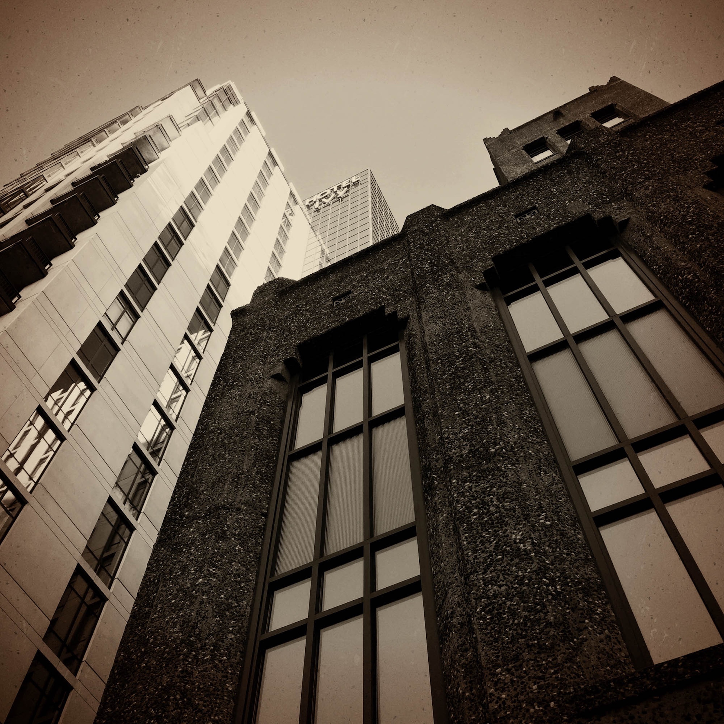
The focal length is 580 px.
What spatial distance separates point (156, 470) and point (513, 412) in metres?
18.8

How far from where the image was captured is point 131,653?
5.96 m

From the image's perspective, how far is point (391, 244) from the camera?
11227 millimetres

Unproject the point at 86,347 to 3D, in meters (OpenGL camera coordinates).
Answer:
(-9.39, 0.49, -19.64)

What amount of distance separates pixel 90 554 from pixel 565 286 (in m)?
16.3

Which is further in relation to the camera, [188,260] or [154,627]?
[188,260]

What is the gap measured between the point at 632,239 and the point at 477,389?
11.8 feet

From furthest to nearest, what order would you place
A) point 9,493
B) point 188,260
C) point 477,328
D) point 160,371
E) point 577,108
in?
point 188,260 → point 160,371 → point 577,108 → point 9,493 → point 477,328

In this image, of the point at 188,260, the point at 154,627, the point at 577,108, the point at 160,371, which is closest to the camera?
the point at 154,627

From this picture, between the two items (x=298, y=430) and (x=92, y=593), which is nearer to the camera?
(x=298, y=430)

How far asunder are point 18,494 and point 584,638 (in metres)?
15.5

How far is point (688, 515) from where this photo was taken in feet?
16.4

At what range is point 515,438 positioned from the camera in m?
6.04

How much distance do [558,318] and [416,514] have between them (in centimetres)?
350

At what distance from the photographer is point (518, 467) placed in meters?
5.68

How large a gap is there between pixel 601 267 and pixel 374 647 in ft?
20.1

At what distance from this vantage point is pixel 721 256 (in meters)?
6.66

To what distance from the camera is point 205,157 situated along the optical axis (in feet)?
120

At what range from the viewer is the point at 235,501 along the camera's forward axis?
23.9 feet

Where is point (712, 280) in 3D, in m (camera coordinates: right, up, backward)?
(3.99, 0.93, -6.57)

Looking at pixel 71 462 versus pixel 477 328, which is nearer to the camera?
pixel 477 328

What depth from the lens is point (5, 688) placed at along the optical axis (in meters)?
13.3

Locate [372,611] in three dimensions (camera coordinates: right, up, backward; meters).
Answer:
(0.10, -2.43, -5.61)
